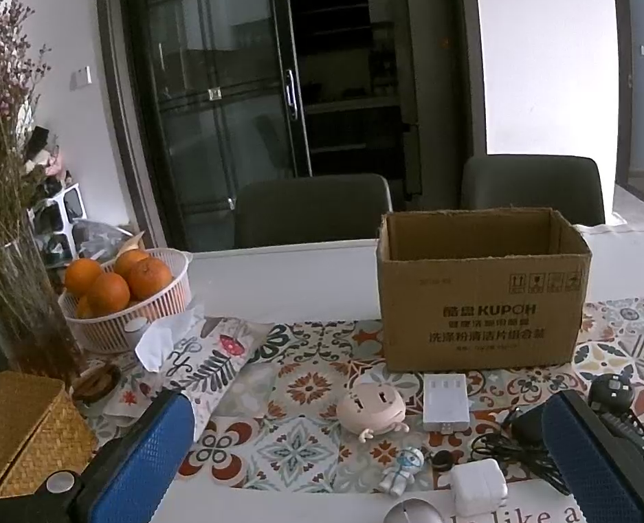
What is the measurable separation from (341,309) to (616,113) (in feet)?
5.05

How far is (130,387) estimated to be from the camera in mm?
454

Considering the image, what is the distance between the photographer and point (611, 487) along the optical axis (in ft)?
0.20

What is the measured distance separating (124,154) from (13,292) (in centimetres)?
150.2

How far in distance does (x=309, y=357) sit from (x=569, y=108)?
149.8 centimetres

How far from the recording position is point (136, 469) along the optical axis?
0.08m

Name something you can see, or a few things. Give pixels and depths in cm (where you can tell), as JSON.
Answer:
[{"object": "floral tissue pouch", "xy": [208, 363], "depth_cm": 48.4}, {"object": "white charger cube", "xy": [478, 487], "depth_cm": 30.0}, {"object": "white flat pack", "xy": [445, 401], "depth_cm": 41.7}, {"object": "silver round case", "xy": [414, 521], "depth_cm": 28.6}, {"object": "woven box", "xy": [2, 446]}, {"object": "open cardboard box", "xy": [483, 314], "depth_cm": 43.0}]

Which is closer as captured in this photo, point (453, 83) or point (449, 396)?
point (449, 396)

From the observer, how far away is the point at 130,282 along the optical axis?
622mm

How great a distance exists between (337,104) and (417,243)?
1.43 metres

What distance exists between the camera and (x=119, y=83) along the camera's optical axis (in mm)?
1621

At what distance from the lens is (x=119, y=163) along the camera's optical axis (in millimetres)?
1775

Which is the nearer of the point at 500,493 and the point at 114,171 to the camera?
the point at 500,493

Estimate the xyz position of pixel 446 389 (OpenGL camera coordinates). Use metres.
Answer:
(0.135, -0.140, -0.434)

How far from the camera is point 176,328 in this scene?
0.49m

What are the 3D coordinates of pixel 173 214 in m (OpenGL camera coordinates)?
(-0.726, 0.228, -1.968)

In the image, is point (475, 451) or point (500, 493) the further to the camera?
point (475, 451)

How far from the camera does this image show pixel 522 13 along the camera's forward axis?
126.7 centimetres
